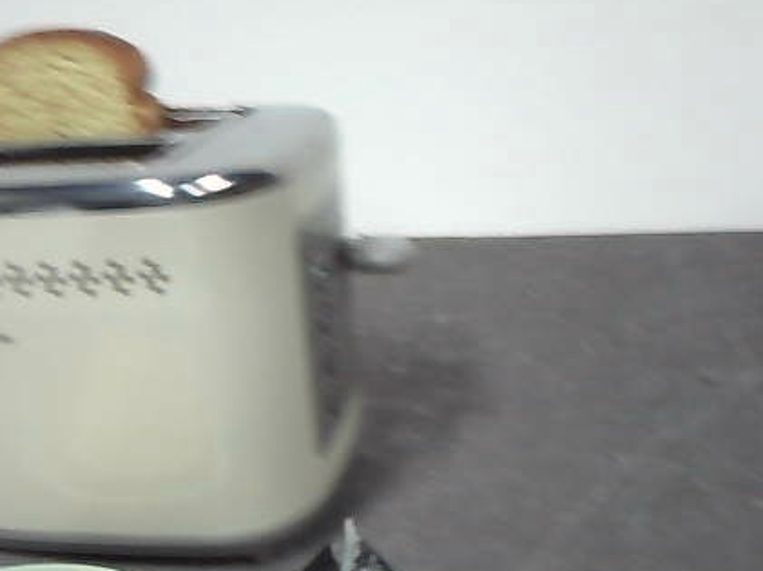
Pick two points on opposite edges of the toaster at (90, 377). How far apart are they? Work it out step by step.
Real size ≈ 18.0 cm
Opposite edges: (70, 143), (106, 551)
Apparent size = √((106 - 70)² + (551 - 143)²) = 410 px
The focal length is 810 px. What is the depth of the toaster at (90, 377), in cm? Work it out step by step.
Distance from the camera = focal length × real size / apparent size = 810 × 18.0 / 410 = 35.6 cm
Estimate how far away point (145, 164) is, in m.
0.306
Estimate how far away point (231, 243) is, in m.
0.300
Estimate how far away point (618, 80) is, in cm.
68.0
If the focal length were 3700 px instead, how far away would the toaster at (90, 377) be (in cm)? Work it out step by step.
Distance from the camera = focal length × real size / apparent size = 3700 × 18.0 / 410 = 162.4 cm
